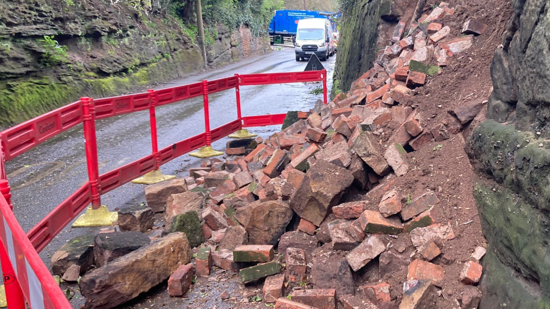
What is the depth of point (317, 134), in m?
5.734
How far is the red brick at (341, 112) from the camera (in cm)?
621.9
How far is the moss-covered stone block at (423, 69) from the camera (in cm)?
546.9
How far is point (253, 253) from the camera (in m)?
4.070
